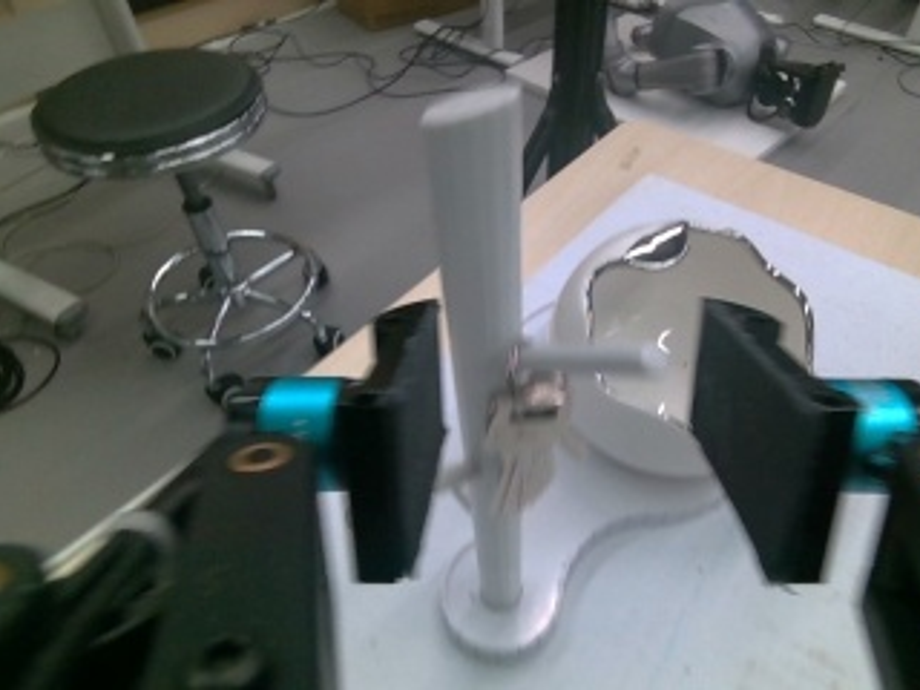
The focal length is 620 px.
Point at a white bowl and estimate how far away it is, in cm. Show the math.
Location: (633, 288)
Edges: (581, 435), (755, 251)
Span in the image = sqrt((755 - 581)^2 + (435 - 251)^2) = 253 px
True span: about 13.7 cm
Depth = focal length * true span / span in the image = 620 * 13.7 / 253 = 33.6 cm
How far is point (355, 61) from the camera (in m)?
2.124
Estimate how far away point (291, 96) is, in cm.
197.1
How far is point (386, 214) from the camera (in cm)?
153.5
